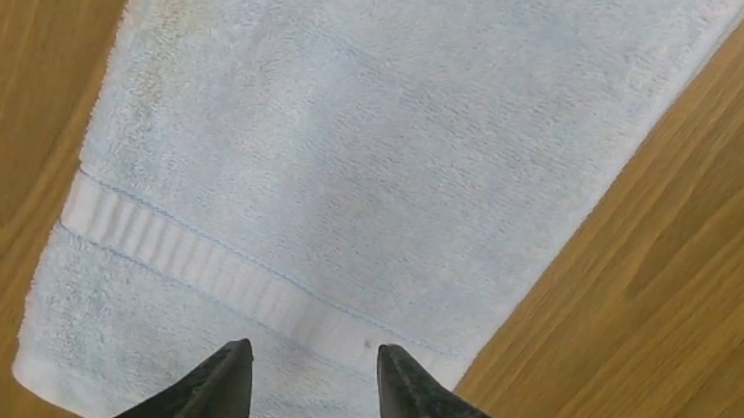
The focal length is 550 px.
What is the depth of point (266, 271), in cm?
20.5
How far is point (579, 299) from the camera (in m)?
0.197
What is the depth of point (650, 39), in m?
0.167
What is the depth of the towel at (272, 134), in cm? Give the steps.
Real size ≈ 16.9 cm
Edges: (105, 77), (569, 235)
Size in pixels = √((569 - 105)² + (235 - 77)²) = 490 px
Distance from the camera = focal length × real size / size in pixels = 550 × 16.9 / 490 = 19.0 cm
